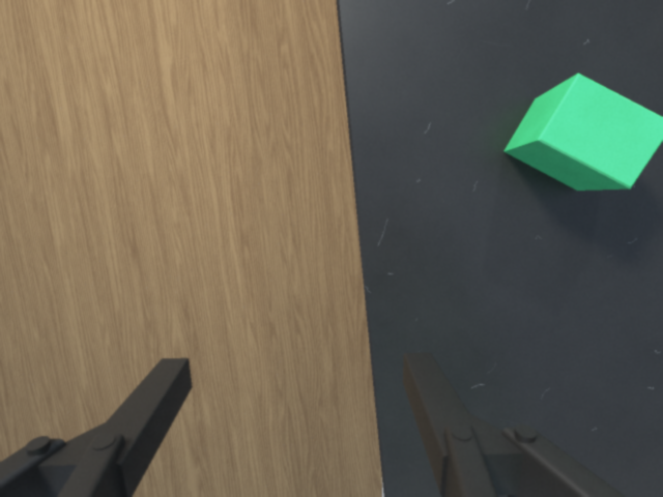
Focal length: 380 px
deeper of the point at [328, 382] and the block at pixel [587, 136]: the point at [328, 382]
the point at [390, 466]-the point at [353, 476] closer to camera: the point at [390, 466]
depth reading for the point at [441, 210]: 24.4 cm
